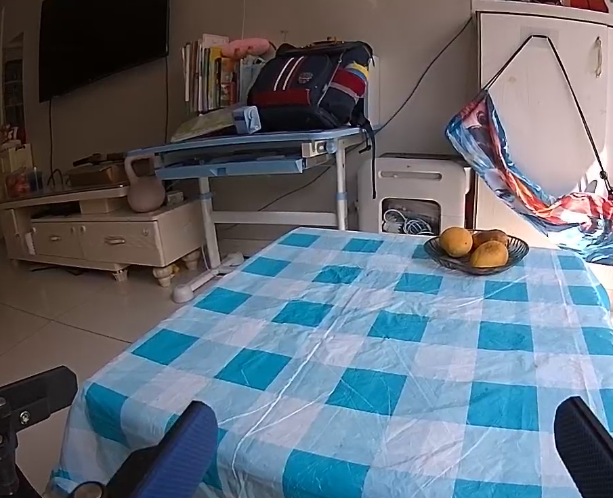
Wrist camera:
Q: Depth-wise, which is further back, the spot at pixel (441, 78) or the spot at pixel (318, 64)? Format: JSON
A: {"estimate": "spot at pixel (441, 78)"}
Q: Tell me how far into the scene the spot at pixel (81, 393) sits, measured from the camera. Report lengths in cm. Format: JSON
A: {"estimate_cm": 34.7}
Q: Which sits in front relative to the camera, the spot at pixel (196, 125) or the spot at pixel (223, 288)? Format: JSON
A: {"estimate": "spot at pixel (223, 288)"}
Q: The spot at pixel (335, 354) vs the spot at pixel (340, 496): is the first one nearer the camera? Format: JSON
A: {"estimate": false}
